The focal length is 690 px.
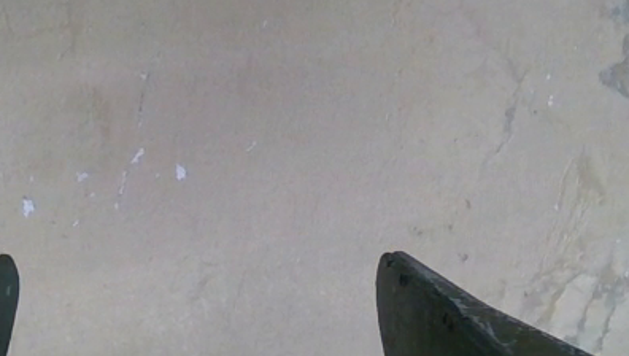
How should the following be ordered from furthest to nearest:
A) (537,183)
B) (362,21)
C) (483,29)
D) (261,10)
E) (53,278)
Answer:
(537,183), (483,29), (362,21), (261,10), (53,278)

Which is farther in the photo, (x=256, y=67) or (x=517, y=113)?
(x=517, y=113)

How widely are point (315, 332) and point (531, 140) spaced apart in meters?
0.163

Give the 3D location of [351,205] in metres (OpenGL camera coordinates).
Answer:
(0.018, -0.014, -0.360)

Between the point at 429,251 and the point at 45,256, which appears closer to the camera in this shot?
the point at 45,256

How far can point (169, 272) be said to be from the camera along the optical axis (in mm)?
324

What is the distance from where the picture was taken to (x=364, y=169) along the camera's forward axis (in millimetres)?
361

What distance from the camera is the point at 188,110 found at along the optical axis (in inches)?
12.50

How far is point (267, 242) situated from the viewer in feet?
1.126

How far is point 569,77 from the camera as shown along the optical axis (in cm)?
40.7

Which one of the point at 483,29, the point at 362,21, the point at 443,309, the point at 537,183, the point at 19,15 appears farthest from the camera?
the point at 537,183

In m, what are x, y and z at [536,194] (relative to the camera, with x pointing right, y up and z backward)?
(0.124, -0.009, -0.408)

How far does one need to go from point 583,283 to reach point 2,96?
1.130 ft

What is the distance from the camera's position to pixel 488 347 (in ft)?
0.315

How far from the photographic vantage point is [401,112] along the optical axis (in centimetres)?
36.5

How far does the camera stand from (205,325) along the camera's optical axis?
1.101ft

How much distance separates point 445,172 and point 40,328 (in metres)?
0.222

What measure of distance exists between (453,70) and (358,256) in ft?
0.365

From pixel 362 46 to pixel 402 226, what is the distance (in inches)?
3.84

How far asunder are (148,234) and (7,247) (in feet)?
0.210

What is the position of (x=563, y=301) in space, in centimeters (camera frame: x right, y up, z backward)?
(14.5, -7.2, -42.7)

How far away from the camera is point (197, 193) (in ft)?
1.066

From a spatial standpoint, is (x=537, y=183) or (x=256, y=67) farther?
(x=537, y=183)
